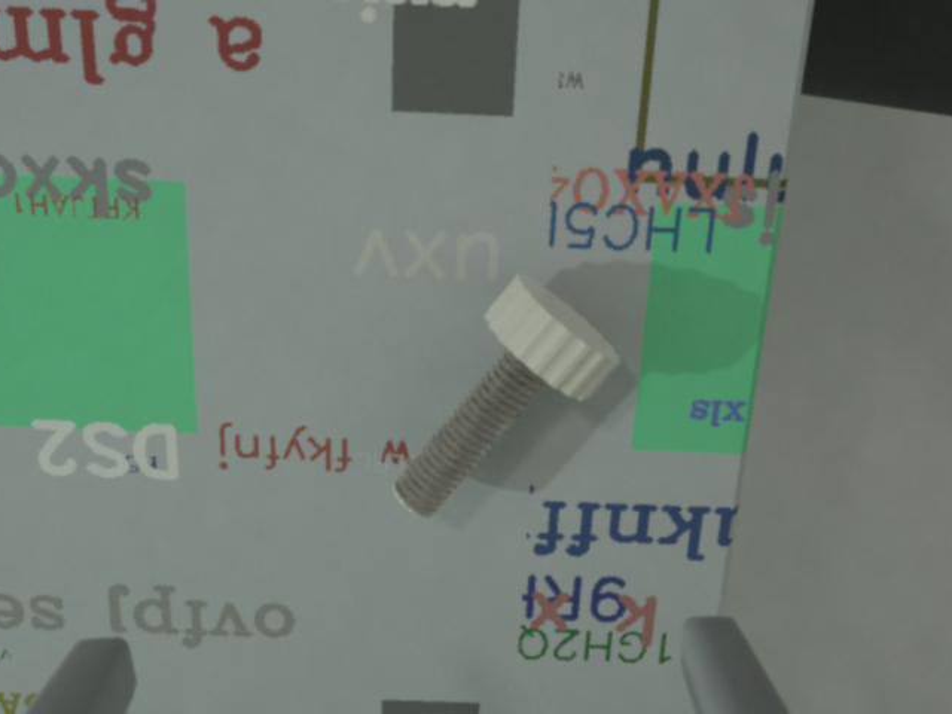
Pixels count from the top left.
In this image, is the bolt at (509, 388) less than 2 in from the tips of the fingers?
No.

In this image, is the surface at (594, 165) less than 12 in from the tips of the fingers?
Yes.

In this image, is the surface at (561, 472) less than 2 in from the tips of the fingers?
No.

